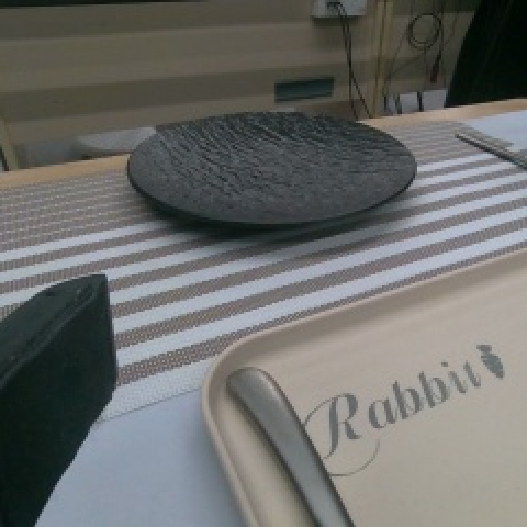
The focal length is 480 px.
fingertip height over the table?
Approx. 3.2 inches.
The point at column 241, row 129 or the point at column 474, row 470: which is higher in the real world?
The point at column 241, row 129.
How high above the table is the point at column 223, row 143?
Approx. 0.6 inches.
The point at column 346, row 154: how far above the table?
Approx. 0.6 inches.
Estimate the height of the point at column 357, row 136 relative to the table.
Approx. 0.9 inches.
